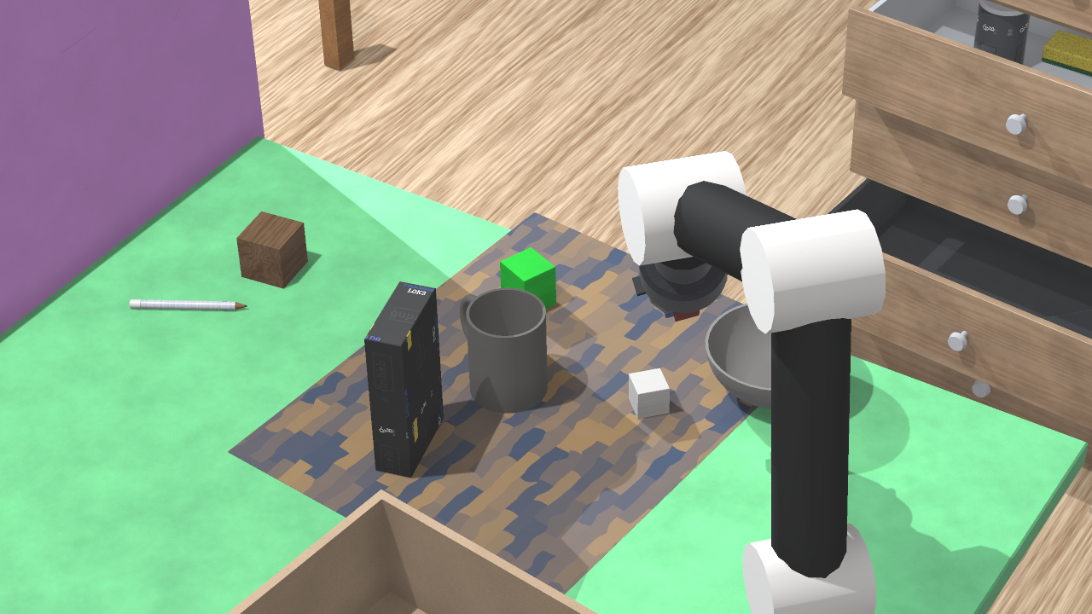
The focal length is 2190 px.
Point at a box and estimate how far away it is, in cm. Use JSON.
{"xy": [404, 379], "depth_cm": 206.4}
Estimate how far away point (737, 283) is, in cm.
361.5
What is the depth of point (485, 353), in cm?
217.3
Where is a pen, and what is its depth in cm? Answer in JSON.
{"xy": [185, 304], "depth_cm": 234.8}
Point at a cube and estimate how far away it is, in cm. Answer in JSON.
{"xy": [648, 393], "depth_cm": 218.6}
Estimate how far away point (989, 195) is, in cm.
314.3
